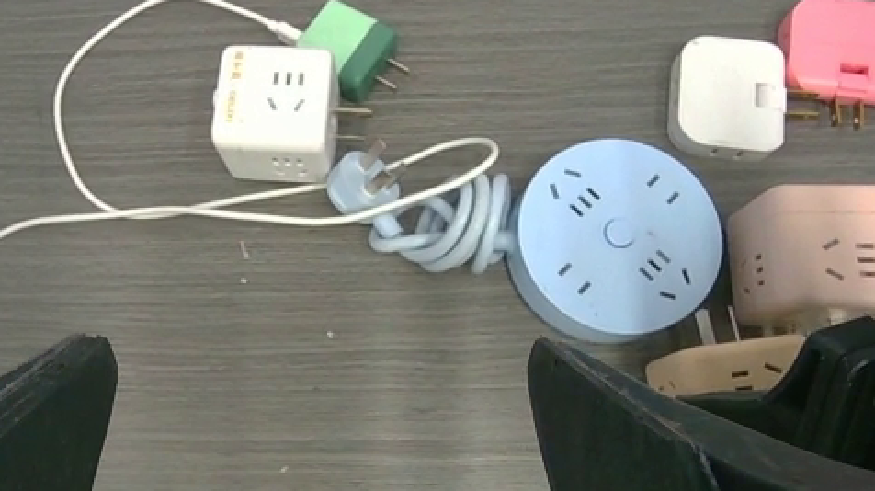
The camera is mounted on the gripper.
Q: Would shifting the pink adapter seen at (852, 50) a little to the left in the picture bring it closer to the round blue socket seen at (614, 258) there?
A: Yes
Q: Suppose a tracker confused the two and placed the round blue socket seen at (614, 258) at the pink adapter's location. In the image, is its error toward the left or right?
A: Right
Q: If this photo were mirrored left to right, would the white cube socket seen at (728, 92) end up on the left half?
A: Yes
